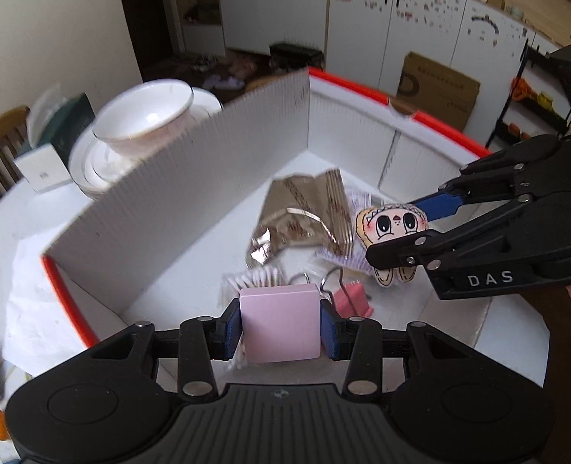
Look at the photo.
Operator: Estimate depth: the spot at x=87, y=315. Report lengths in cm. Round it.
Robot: 12 centimeters
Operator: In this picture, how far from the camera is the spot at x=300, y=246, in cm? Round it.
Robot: 25 centimeters
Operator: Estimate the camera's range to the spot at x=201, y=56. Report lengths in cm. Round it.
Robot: 221 centimeters
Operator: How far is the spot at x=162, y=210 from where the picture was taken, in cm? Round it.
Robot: 20 centimeters
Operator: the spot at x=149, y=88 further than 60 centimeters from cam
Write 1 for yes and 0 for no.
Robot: 0
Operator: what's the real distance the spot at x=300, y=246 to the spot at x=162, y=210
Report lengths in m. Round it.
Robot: 0.12 meters
